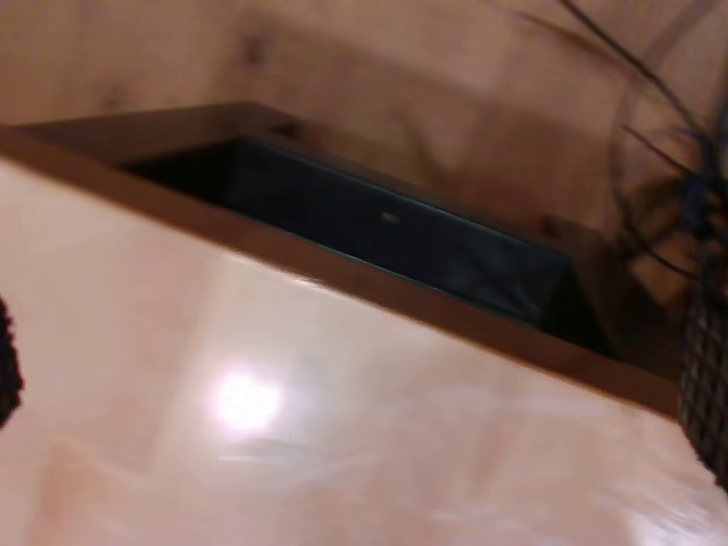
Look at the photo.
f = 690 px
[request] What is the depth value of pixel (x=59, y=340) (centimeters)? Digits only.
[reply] 27.8
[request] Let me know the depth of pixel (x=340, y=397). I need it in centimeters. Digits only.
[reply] 27.1
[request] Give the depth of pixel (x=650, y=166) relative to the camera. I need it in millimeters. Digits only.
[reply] 567
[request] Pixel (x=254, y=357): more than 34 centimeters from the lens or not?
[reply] nope
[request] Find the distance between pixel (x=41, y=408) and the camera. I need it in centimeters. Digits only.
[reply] 28.7
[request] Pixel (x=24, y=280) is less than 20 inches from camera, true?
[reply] yep
